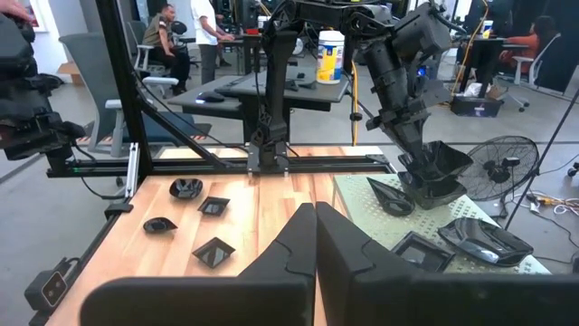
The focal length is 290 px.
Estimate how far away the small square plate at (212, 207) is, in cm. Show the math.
Physical size: about 6.0 cm
Edges: (200, 204), (225, 207)
Size in the image = sqrt((225 - 200)^2 + (207 - 204)^2) = 25 px
Distance = focal length * physical size / size in the image = 290 * 6.0 / 25 = 69.6 cm
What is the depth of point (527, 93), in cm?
472.8
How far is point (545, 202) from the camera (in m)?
2.198
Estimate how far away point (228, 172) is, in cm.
85.5
